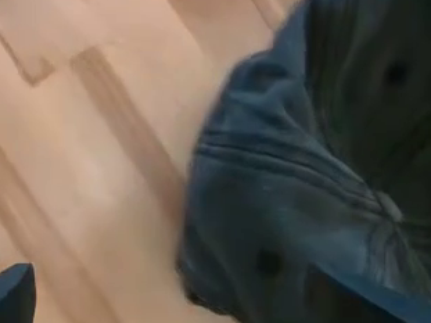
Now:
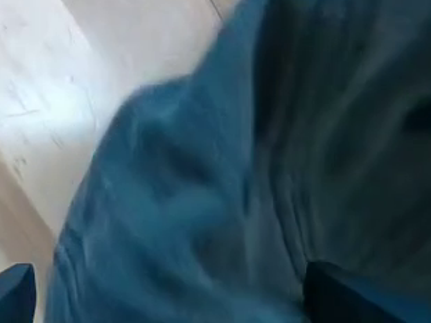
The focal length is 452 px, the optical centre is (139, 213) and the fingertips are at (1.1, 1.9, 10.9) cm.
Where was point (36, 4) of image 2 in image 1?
[174, 33]
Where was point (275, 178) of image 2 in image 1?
[318, 108]
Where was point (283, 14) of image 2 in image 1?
[314, 12]
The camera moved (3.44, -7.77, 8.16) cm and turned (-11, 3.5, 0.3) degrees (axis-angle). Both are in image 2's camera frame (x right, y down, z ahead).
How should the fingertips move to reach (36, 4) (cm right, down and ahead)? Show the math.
Same point in image 1: (174, 33)
Lens distortion: small
With the camera's turn undone = (174, 33) rotated by (11, -3.5, -0.3) degrees = (147, -77)
Shift in x = 147 - 36 = 111 px
Pixels from centre = 147 - 139 = 8 px
Depth = (focal length * move right - pixels from centre * move ahead) / shift = (452 * 3.44 - 8 * 8.16) / 111 = (1554.88 - 65.28) / 111 = 1489.6 / 111 = 13.4 cm
Right of the camera = (x - centre x) * depth / focal length = (36 - 139) * 13.4 / 452 = -3.1 cm
Down from the camera = (y - centre y) * depth / focal length = (4 - 213) * 13.4 / 452 = -6.2 cm
From the fingertips = (right, down, depth) - fingertips = (-3.1, -6.2, 13.4) - (1.1, 1.9, 10.9) = (-4.2, -8.1, 2.5) cm
Would the fingertips close on that exact spot? no
